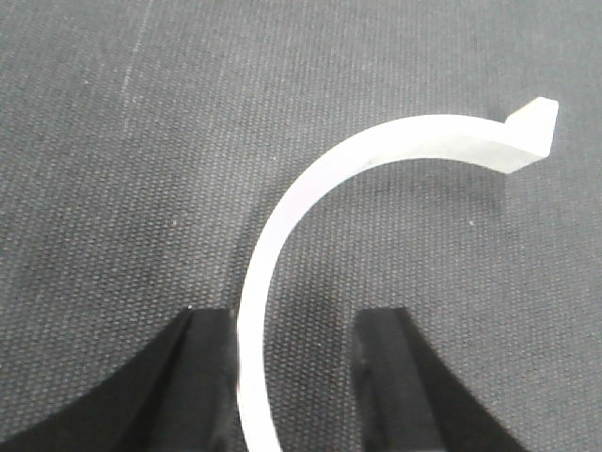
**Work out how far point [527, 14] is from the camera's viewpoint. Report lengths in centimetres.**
Around 23.6 centimetres.

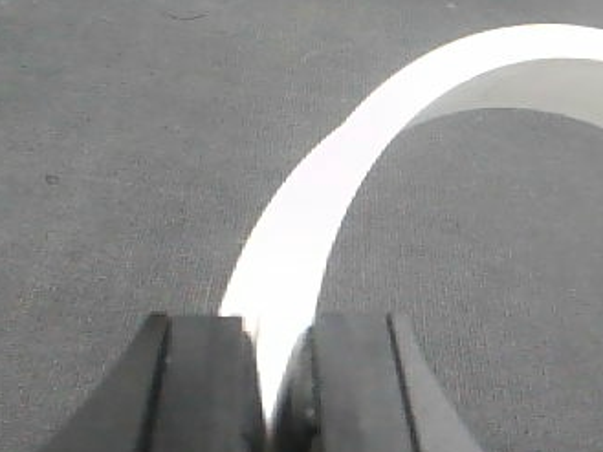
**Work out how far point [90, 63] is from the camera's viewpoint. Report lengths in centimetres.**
Around 67.7 centimetres.

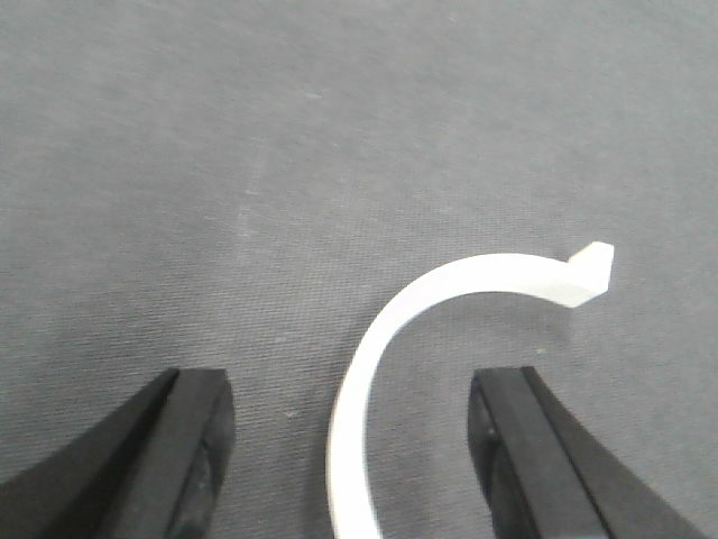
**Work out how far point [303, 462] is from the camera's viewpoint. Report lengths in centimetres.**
Around 20.0 centimetres.

